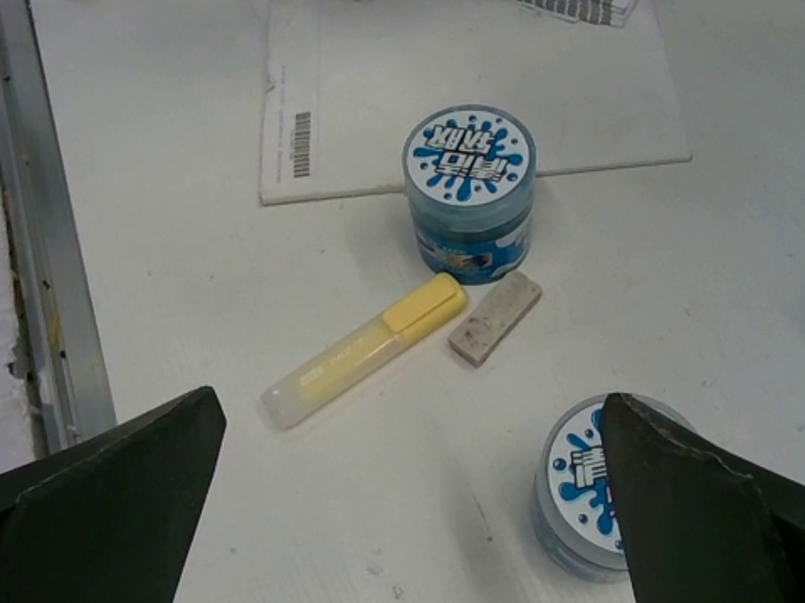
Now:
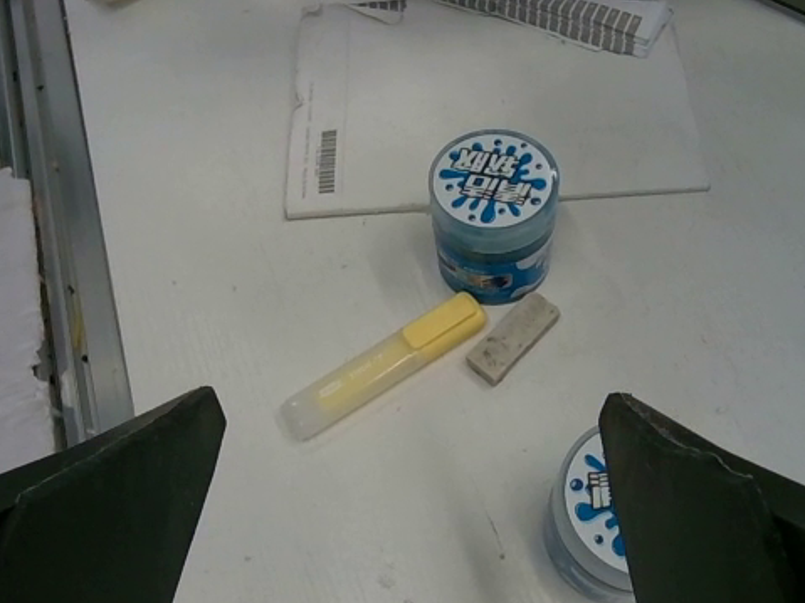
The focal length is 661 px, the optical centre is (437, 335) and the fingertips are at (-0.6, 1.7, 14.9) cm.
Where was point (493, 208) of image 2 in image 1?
[469, 185]
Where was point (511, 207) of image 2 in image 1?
[487, 184]
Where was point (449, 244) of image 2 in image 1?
[426, 224]
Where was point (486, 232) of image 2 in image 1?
[463, 211]
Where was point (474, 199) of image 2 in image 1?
[450, 177]
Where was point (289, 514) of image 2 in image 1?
[274, 504]
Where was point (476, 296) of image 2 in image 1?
[456, 276]
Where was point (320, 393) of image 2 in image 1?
[301, 381]
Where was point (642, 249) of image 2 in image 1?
[624, 223]
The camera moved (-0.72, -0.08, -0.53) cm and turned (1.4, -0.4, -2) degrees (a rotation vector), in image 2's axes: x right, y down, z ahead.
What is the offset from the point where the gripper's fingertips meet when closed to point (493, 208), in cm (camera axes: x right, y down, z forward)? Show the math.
Same point in image 1: (469, 185)
Lens distortion: small, but the parallax is too slight for a reliable depth
Depth ≈ 31.4 cm
Right of the camera = (x - centre x) × depth / focal length = (493 - 437) × 31.4 / 661 = 2.7 cm
Down from the camera = (y - centre y) × depth / focal length = (208 - 335) × 31.4 / 661 = -6.0 cm
From the fingertips = (right, down, depth) - fingertips = (2.7, -6.0, 31.4) - (-0.6, 1.7, 14.9) = (3.3, -7.7, 16.5) cm
If I closed now, would that point be between the fingertips? no
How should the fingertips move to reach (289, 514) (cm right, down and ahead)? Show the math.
Same point in image 1: (274, 504)
Lens distortion: small
Corrected for the turn = (274, 504) rotated by (-1.4, 0.4, 2) degrees = (272, 515)
Shift in x = 272 - 289 = -17 px
Pixels from centre = 272 - 437 = -165 px
Depth = (focal length × move right - pixels from centre × move ahead) / shift = (661 × (-0.72) - (-165) × (-0.53)) / (-17) = (-475.92 - 87.45) / (-17) = -563.37 / (-17) = 33.1 cm
Right of the camera = (x - centre x) × depth / focal length = (289 - 437) × 33.1 / 661 = -7.4 cm
Down from the camera = (y - centre y) × depth / focal length = (514 - 335) × 33.1 / 661 = 9.0 cm
From the fingertips = (right, down, depth) - fingertips = (-7.4, 9.0, 33.1) - (-0.6, 1.7, 14.9) = (-6.8, 7.3, 18.2) cm
If I closed now, would that point be between the fingertips? no
